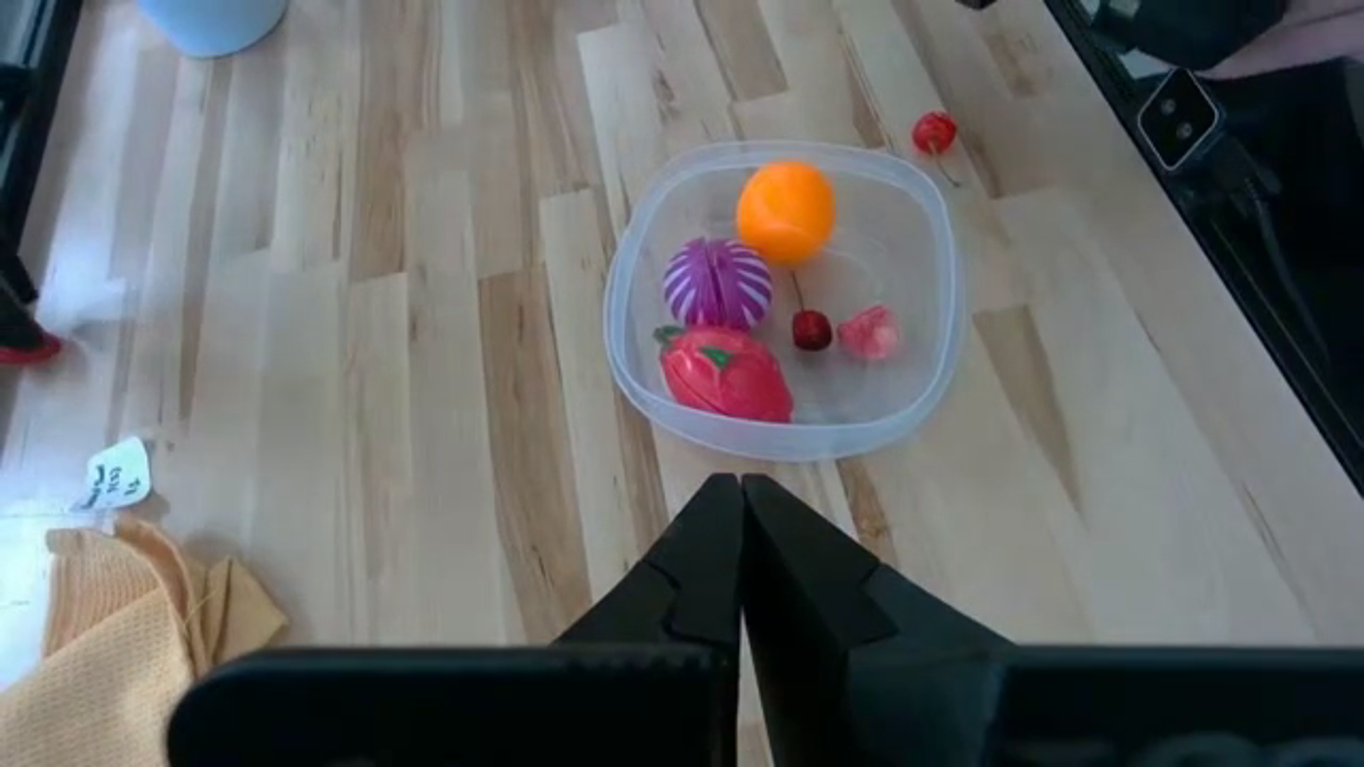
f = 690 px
Query: Tell me the width of the orange ball in the real world. Measure in cm. Digits only.
Result: 5.1
Query: Can you estimate how wide the red fruit at 721,371 actually is (cm)? Digits only.
Result: 4.0
Query: Measure longest side of the red fruit at 721,371. Measure in cm. Digits only.
Result: 6.0
